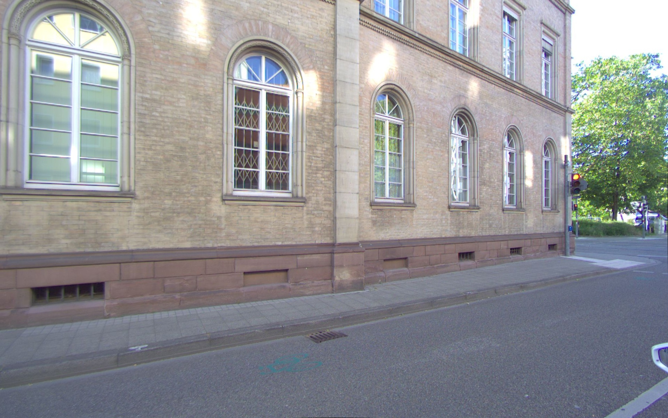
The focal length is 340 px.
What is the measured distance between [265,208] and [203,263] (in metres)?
1.43

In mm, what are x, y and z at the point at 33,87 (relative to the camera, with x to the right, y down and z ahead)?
(-4673, -1834, 5284)

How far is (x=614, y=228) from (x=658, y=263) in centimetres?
2369

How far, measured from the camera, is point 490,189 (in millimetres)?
11140

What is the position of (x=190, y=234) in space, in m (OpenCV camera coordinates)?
(-2.43, 0.38, 5.71)

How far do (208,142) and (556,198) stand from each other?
1417 cm

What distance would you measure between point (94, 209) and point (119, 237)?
0.50 metres

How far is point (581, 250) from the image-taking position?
15412 mm

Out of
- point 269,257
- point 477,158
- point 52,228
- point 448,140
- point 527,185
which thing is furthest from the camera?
point 527,185

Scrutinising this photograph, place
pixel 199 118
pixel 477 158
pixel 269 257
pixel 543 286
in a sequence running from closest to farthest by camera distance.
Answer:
pixel 199 118 < pixel 269 257 < pixel 543 286 < pixel 477 158

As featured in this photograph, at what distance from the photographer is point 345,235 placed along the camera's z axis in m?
7.03

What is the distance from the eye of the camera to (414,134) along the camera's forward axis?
8.89 metres

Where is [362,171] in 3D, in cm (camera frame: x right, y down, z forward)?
(58, -87, 776)

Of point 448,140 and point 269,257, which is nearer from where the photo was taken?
point 269,257

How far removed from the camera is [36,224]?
477 centimetres

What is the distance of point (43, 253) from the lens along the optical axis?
15.6 ft

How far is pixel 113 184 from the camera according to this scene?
5394 millimetres

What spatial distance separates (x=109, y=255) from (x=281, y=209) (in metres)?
2.80

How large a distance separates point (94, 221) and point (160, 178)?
1085 mm

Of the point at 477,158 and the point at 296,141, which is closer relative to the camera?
the point at 296,141

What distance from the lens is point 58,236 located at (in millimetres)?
4895

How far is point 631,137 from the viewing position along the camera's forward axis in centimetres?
2854

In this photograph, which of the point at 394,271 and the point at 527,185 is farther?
the point at 527,185
